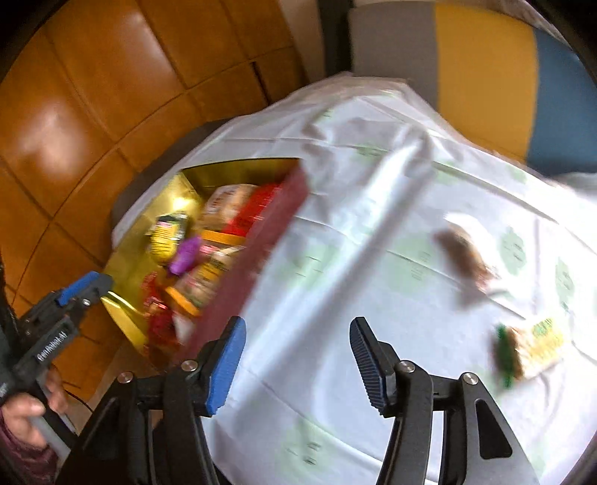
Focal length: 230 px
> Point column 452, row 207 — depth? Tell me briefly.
The range from the camera to point column 452, row 207 is 217 millimeters.
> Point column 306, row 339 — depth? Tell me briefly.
The range from the camera to point column 306, row 339 is 192 millimeters.
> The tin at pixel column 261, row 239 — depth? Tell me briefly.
The range from the camera to the tin at pixel column 261, row 239 is 216 millimeters.
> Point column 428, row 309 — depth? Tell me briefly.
The range from the camera to point column 428, row 309 is 171 millimeters.
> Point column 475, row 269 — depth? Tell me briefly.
The range from the camera to point column 475, row 269 is 165 millimeters.
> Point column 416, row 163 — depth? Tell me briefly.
The range from the camera to point column 416, row 163 is 268 millimeters.
